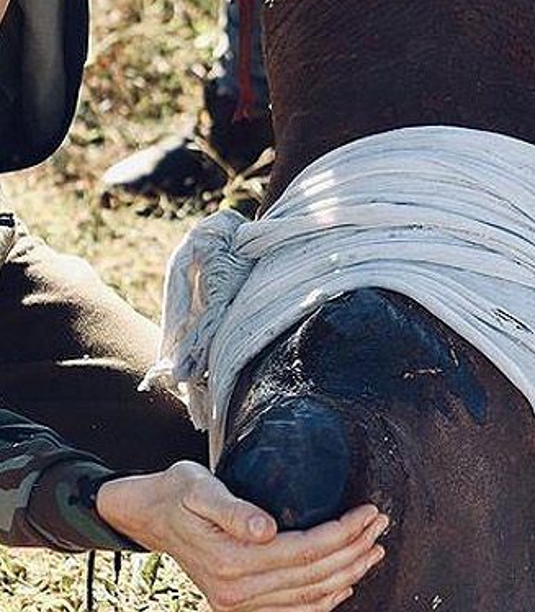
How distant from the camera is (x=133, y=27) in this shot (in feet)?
22.8

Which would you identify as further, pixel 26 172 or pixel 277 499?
pixel 26 172

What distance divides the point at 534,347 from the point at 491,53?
540 millimetres

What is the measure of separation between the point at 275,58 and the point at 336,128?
338 mm

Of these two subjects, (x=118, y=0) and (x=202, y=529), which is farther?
(x=118, y=0)

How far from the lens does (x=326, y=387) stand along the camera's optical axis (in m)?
2.82

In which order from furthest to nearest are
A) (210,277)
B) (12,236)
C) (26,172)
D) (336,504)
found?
(26,172) → (12,236) → (210,277) → (336,504)

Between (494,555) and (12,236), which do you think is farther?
(12,236)

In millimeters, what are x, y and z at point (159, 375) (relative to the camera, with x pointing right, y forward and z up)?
(-166, 3386, -107)

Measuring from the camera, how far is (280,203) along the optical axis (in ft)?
10.7

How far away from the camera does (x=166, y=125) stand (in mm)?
6644

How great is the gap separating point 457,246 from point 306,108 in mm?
547

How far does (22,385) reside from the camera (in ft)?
14.0

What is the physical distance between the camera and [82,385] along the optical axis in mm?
4269

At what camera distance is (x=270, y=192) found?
3440mm

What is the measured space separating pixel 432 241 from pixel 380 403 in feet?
0.97

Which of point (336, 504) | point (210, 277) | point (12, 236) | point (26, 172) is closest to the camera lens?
point (336, 504)

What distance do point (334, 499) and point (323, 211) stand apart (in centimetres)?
54

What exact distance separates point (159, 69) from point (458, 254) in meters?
3.93

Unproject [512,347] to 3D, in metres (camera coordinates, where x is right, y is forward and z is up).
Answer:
(0.33, 2.95, -0.06)

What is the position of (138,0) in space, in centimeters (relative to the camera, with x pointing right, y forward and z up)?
(-41, 705, 98)

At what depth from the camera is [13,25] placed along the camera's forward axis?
153 inches

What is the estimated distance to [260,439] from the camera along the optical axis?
9.12 feet
